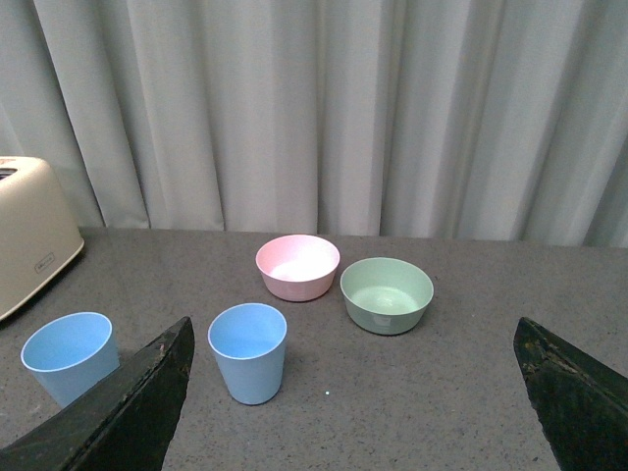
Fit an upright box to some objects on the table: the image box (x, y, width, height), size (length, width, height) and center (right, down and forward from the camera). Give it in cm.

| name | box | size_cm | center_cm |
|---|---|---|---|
| blue plastic cup | [208, 303, 80, 102] | [7.8, 7.5, 8.2] | [-6.5, 12.9, 40.8] |

